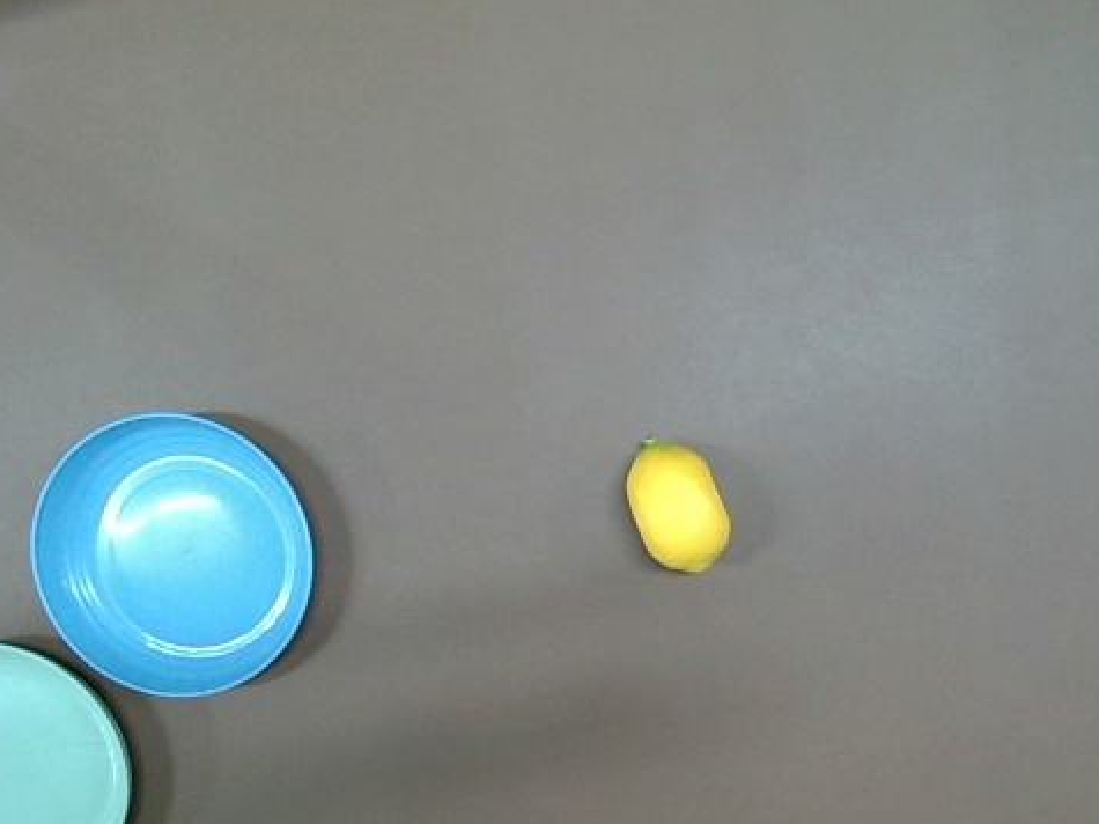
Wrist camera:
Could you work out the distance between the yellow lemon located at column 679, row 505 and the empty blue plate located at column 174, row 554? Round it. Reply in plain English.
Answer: Around 14 inches.
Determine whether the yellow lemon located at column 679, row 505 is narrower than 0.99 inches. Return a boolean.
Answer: False
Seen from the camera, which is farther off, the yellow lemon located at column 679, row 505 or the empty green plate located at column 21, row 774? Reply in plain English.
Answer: The more distant is the empty green plate.
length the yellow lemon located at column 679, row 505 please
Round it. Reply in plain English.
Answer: Best guess, 4 inches.
